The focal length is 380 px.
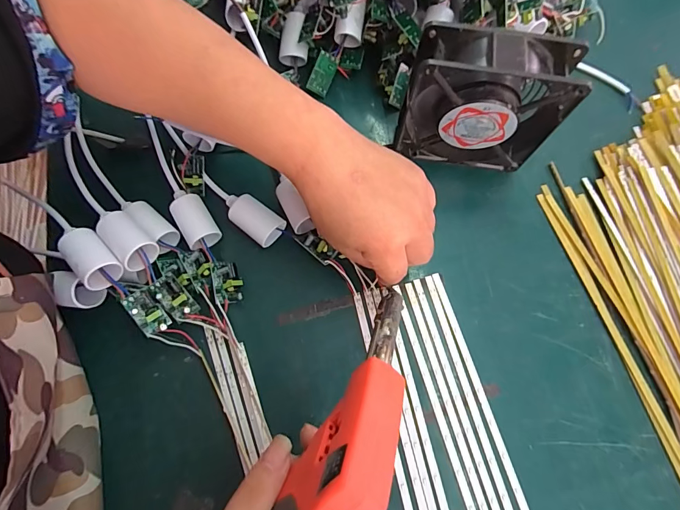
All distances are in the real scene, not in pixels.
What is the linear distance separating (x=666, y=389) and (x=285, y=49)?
452 mm

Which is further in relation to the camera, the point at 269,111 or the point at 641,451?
the point at 641,451

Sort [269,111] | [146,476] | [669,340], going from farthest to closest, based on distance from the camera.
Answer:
[669,340] → [146,476] → [269,111]

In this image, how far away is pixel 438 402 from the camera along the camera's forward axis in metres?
0.31

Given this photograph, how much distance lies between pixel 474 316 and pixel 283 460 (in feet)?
0.64

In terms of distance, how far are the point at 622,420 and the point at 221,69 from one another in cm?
40.3

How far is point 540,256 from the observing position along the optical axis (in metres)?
0.35

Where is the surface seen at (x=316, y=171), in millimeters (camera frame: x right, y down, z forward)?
(-16, -55, 252)

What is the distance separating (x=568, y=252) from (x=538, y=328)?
7.9 cm

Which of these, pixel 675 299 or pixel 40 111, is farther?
pixel 675 299

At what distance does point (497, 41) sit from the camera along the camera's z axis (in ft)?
0.88

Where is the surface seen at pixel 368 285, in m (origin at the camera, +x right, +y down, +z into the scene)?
(0.024, 0.026, 0.328)

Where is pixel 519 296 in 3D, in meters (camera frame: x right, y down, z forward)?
(0.159, 0.037, 0.340)

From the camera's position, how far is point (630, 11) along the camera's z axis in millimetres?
914

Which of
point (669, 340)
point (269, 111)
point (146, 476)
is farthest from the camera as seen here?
point (669, 340)

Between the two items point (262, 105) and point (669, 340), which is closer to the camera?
point (262, 105)

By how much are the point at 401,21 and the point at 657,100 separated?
10.93 inches

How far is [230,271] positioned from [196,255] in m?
0.03

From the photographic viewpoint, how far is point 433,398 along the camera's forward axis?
1.022 ft

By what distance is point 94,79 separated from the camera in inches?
10.49

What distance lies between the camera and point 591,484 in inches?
11.75

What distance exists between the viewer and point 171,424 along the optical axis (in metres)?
0.30

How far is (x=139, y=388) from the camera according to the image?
0.30 m
